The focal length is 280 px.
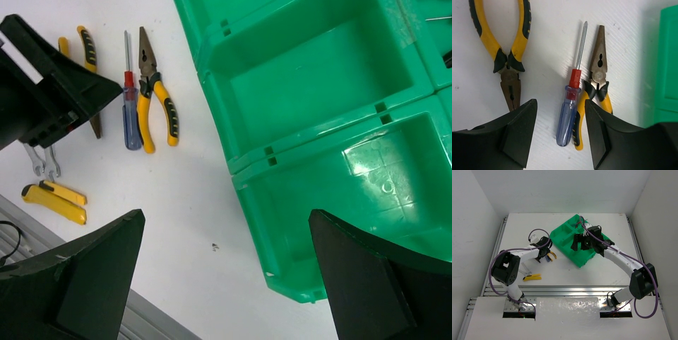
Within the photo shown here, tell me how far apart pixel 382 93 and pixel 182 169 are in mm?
233

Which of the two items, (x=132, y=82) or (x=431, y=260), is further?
(x=132, y=82)

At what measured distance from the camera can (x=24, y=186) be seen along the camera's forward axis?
432mm

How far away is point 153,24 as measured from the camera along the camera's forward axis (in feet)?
1.18

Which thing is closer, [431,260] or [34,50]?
[431,260]

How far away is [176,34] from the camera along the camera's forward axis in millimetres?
349

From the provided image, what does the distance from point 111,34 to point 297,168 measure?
0.32 m

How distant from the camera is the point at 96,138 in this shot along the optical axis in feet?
1.30

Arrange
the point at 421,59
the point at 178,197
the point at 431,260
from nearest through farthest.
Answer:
1. the point at 431,260
2. the point at 421,59
3. the point at 178,197

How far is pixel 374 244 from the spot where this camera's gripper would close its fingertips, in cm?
7.6

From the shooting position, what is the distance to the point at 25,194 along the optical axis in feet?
1.42

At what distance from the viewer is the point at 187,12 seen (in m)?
0.29

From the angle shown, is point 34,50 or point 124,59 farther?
point 124,59

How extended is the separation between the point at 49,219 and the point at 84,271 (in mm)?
423

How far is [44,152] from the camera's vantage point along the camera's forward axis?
0.44 m

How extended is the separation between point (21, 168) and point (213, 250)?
1.191 ft

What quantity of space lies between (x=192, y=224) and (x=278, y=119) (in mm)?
161

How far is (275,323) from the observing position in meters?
0.31

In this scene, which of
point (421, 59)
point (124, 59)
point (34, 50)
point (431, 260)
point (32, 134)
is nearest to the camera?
point (431, 260)

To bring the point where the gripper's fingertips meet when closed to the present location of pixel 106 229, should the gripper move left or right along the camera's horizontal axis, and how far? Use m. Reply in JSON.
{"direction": "left", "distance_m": 0.047}

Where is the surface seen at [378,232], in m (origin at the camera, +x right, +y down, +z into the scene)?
(0.145, 0.058, 0.267)

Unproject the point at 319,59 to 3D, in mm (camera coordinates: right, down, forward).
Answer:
(93, -116, 285)

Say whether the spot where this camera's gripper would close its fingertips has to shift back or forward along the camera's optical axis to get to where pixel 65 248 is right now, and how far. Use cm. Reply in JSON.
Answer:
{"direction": "back", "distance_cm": 5.6}

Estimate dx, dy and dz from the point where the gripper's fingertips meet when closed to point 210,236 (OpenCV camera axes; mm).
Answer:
(-21, 55, 187)

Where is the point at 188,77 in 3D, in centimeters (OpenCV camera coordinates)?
(-5.0, -11.6, 34.3)

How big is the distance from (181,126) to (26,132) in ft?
0.52

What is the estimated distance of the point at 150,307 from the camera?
1.210 ft
